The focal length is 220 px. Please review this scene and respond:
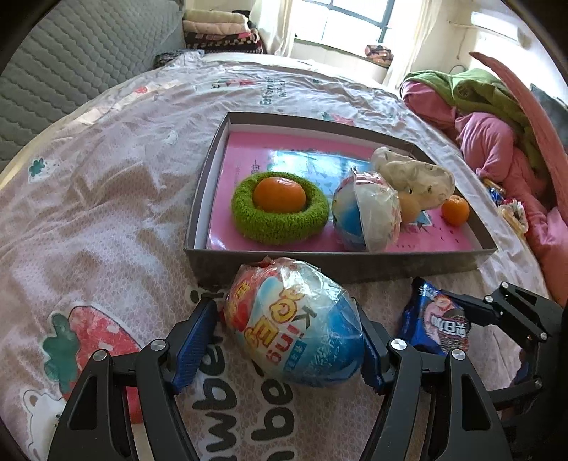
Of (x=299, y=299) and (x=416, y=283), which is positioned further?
(x=416, y=283)

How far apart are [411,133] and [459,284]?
44.3 centimetres

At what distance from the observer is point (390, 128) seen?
41.5cm

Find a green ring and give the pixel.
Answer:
(280, 216)

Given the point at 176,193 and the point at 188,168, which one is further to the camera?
the point at 188,168

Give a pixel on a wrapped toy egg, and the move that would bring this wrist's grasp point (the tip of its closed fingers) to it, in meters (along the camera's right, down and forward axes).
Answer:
(295, 319), offset (0.006, -0.007, -0.053)

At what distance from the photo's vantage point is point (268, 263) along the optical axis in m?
0.10

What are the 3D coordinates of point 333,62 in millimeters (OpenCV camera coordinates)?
(661, -2250, 1982)

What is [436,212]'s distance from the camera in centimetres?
22.3

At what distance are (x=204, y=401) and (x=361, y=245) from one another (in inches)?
5.03

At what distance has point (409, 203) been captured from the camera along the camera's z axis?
17.7 cm

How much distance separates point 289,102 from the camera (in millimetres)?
378

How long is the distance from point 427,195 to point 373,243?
0.342 ft

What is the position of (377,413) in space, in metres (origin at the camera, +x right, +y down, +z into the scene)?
(0.059, 0.104, 0.094)

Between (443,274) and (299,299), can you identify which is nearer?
(299,299)

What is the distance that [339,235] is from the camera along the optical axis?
0.479 feet

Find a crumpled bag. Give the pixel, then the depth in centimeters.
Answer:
(412, 174), 17.1 centimeters

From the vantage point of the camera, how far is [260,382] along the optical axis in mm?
98

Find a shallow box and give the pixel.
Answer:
(320, 262)

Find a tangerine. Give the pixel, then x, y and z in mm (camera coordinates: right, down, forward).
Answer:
[279, 194], at (-1, -34, 153)

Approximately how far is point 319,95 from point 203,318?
1.823 feet

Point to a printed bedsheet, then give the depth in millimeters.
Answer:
[107, 199], 162 millimeters

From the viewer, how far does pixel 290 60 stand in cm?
102.9
